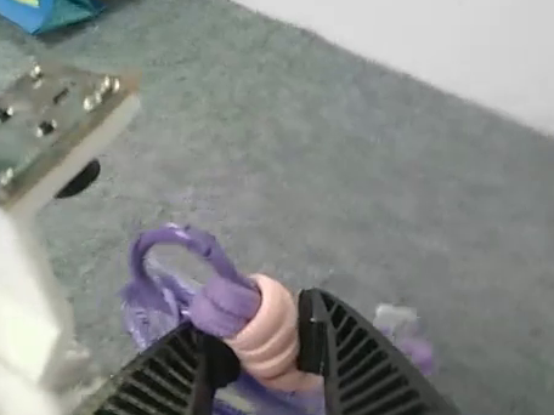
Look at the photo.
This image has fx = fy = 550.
(1) From where the camera stands, is pixel (440,183) or pixel (52,295) closer? Answer in a sentence.
Solution: Between pixel (52,295) and pixel (440,183), the nearer to the camera turns out to be pixel (52,295).
(2) how far between pixel (73,202) and pixel (52,295)
Answer in a sentence.
Solution: The distance of pixel (73,202) from pixel (52,295) is about 0.324 m.
(3) how far away is pixel (0,155) from the camera in this shot
Answer in a sentence.
Solution: Seen from the camera, pixel (0,155) lies at a depth of 0.117 m.
(4) Pixel (156,188) closer than pixel (64,107)? Yes or no?
Solution: no
